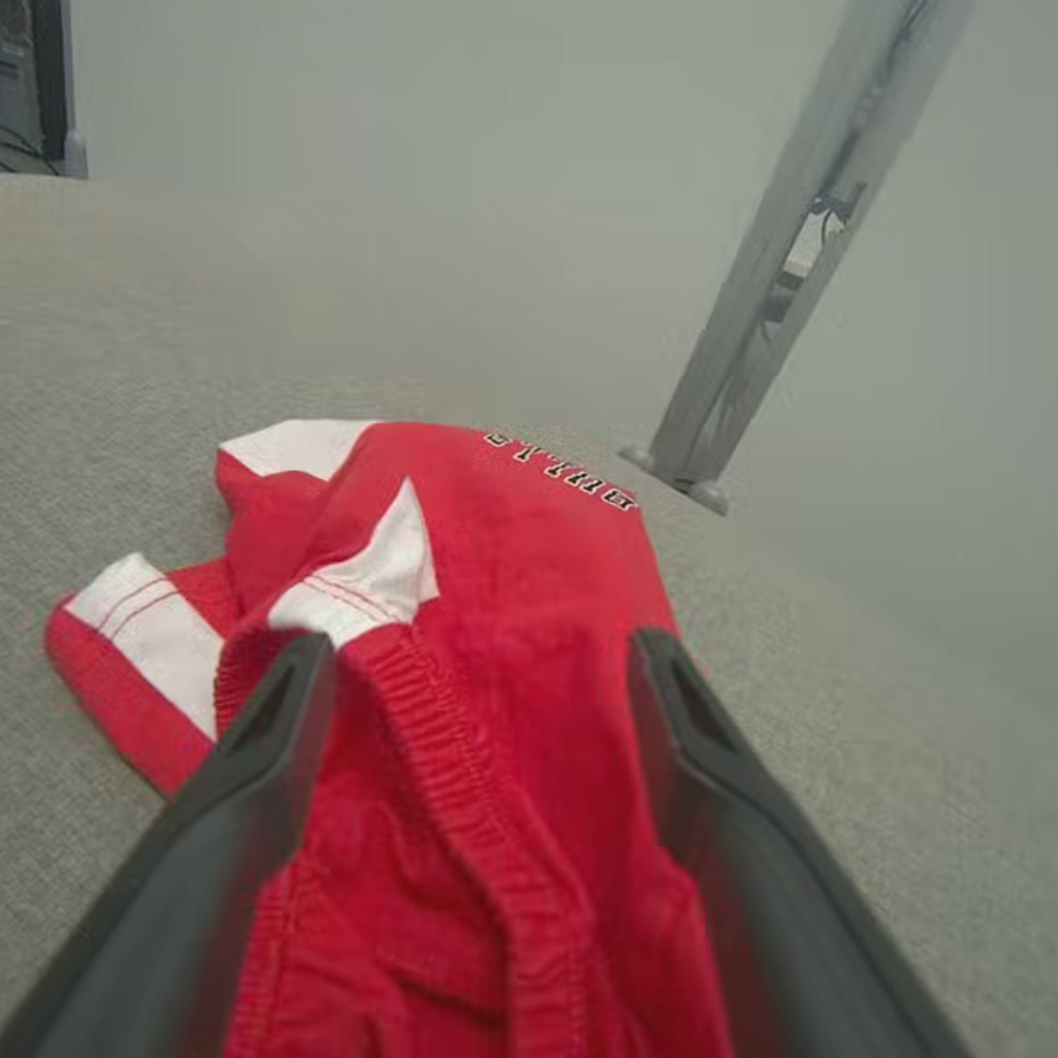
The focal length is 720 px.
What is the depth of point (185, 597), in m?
0.186
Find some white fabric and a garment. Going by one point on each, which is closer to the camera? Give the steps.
White fabric: at (127, 604), depth ≈ 18.1 cm
Garment: at (479, 923), depth ≈ 14.4 cm
Depths: 14.4 < 18.1
Closer to the camera: garment
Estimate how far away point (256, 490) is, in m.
0.217
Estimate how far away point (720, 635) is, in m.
0.272
